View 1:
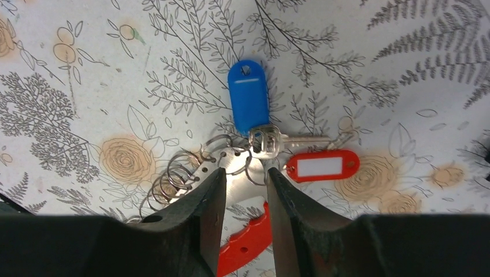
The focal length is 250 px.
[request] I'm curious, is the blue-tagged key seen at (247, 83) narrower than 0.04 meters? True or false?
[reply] True.
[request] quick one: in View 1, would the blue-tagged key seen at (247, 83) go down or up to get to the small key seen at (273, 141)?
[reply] down
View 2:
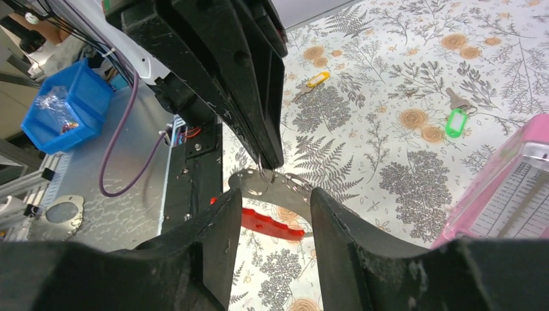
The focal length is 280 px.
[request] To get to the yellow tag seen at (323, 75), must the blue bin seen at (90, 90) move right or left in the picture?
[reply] right
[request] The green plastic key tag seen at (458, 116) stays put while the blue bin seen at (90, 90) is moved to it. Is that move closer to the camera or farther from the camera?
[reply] closer
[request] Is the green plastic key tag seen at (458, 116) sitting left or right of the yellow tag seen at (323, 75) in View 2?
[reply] right
